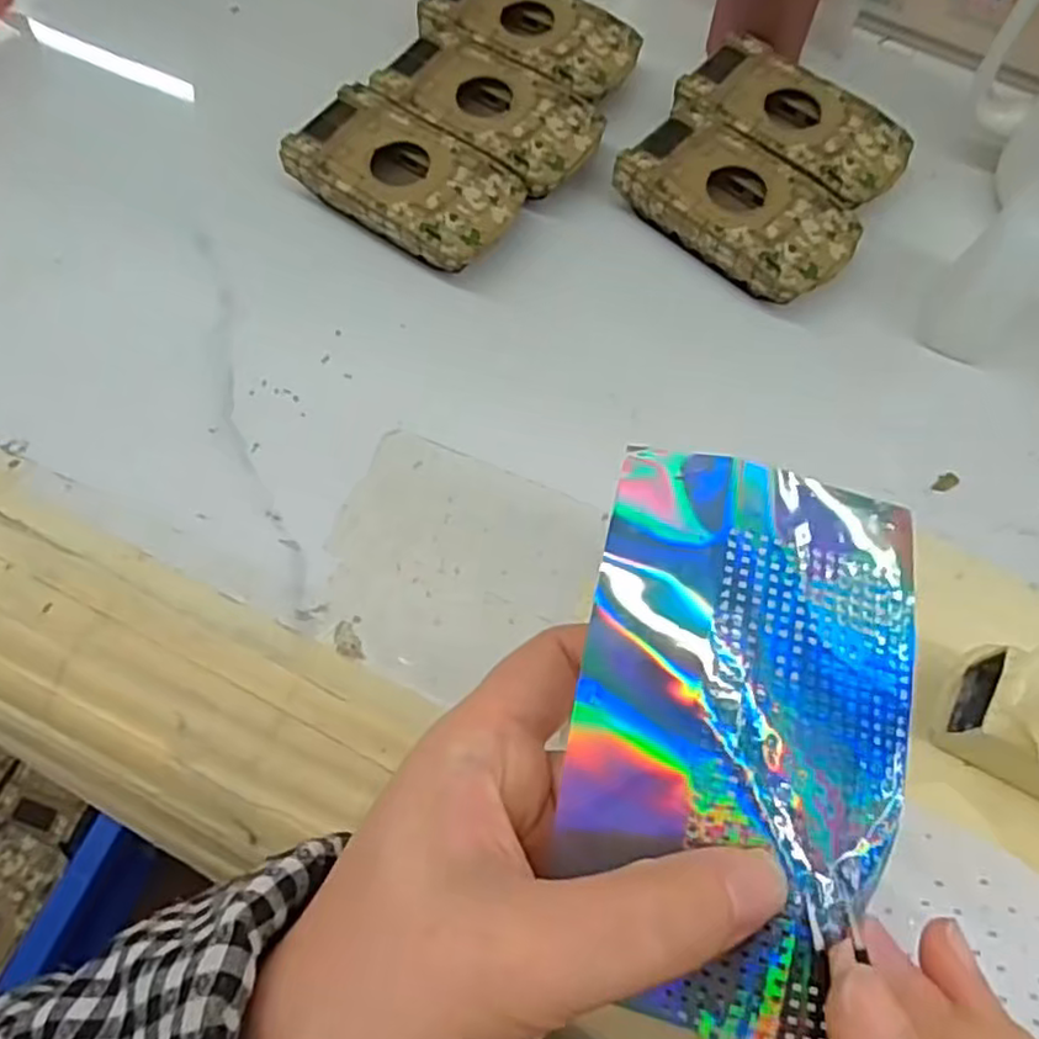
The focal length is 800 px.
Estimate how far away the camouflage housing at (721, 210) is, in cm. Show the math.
Opposite edges: (642, 140), (835, 276)
True size ≈ 9.8 cm
Apparent size = √((835 − 642)² + (276 − 140)²) = 236 px
Depth = focal length × true size / apparent size = 800 × 9.8 / 236 = 33.2 cm
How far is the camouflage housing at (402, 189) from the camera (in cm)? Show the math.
Opposite edges: (307, 122), (501, 238)
True size ≈ 9.4 cm
Apparent size = √((501 − 307)² + (238 − 122)²) = 226 px
Depth = focal length × true size / apparent size = 800 × 9.4 / 226 = 33.3 cm
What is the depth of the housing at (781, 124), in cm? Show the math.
Opposite edges: (695, 69), (900, 178)
True size ≈ 10.1 cm
Apparent size = √((900 − 695)² + (178 − 69)²) = 232 px
Depth = focal length × true size / apparent size = 800 × 10.1 / 232 = 34.8 cm
